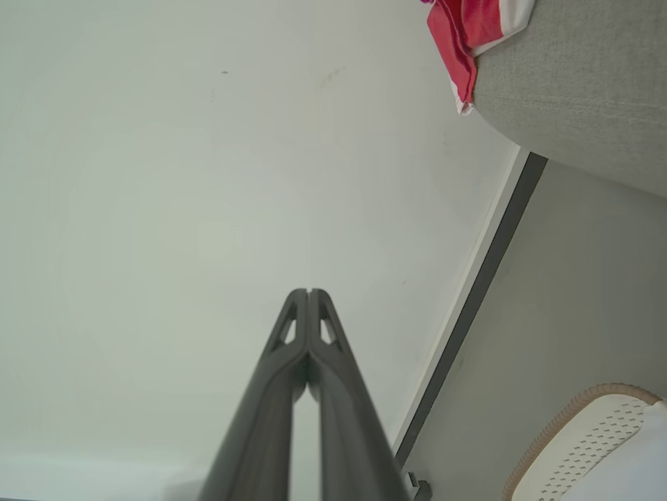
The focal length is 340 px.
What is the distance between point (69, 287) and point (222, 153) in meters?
0.429

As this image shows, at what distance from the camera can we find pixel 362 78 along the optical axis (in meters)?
0.567

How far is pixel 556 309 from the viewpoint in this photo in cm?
59.9

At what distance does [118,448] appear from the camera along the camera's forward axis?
33.97 inches

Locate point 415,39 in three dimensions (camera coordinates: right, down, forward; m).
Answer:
(0.127, -0.328, 0.554)

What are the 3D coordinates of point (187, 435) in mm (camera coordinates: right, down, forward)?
(-404, 509, 872)

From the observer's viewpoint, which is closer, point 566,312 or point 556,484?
point 556,484

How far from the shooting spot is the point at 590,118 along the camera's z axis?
0.222 m

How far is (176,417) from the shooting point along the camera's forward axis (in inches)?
32.98

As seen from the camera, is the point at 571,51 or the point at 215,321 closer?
the point at 571,51

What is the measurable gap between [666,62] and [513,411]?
665 millimetres

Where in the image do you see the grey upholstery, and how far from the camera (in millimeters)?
[618, 104], 197 millimeters

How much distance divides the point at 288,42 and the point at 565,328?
2.103 feet

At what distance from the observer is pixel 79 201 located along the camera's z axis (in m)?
0.582

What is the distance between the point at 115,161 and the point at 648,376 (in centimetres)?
85.7

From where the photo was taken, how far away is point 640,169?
21.9cm

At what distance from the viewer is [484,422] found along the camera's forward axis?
723 millimetres

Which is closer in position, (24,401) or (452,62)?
(452,62)
